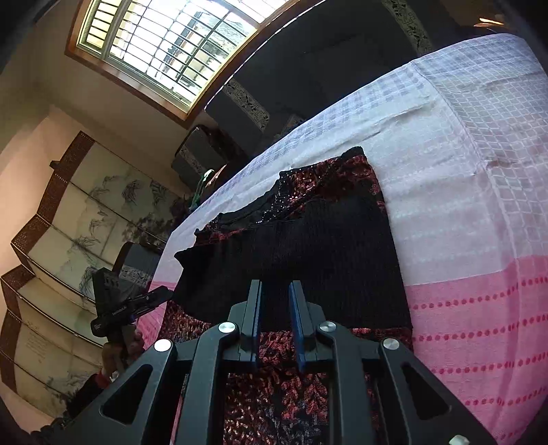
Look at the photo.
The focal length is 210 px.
What's the depth of the spot at pixel (407, 141) in this frame? Answer in centimetres. Number only. Answer: 16
Estimate the true distance between the spot at pixel (369, 116) and the spot at pixel (407, 141). Answer in centimetres. Number only. Answer: 9
Let me know the depth of the spot at pixel (369, 116). Answer in centimetres. Number only. Answer: 23
What distance is the spot at pixel (248, 217) from the camera at? Answer in centimetres. Number only. Answer: 33
